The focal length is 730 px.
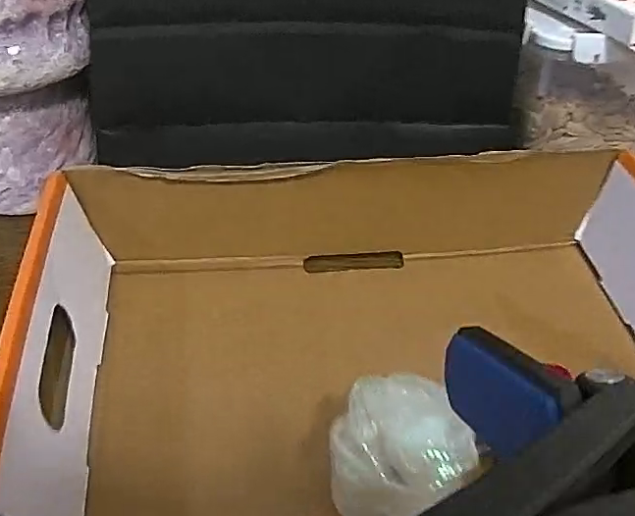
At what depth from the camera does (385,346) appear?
37.7 cm

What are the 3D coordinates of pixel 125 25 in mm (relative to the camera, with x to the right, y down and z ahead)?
(-107, -130, 385)

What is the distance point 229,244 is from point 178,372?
8.7 centimetres

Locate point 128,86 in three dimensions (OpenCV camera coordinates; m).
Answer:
(-0.109, -0.098, 0.405)

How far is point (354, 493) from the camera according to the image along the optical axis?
0.877ft

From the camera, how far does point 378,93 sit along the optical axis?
16.77 inches

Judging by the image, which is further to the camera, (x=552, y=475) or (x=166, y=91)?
(x=166, y=91)

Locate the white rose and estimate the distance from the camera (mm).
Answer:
(399, 447), 261 mm

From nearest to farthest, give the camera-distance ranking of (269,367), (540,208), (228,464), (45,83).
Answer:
(228,464)
(269,367)
(45,83)
(540,208)

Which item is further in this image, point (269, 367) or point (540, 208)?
point (540, 208)

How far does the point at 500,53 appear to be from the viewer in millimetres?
413

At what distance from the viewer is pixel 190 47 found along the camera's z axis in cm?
39.6

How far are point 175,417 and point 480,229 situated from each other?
0.21m

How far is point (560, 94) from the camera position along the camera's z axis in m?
0.44

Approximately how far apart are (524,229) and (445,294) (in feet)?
0.23

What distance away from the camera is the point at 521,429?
0.376ft

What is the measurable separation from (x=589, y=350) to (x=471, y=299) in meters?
0.07

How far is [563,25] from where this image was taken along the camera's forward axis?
42.5cm
